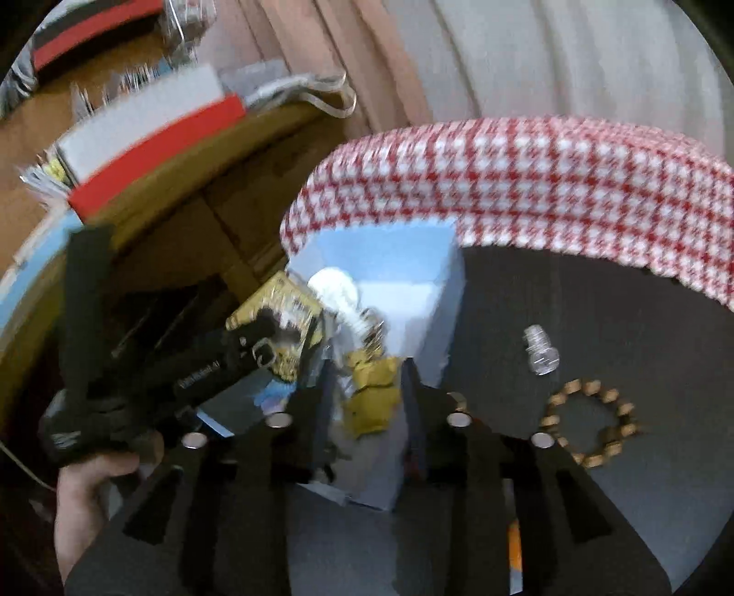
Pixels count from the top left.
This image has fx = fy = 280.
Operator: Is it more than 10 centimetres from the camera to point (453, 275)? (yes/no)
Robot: Yes.
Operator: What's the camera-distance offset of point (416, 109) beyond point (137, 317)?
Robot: Approx. 30.6 centimetres.
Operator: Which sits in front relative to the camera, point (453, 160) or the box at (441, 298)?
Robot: The box at (441, 298).
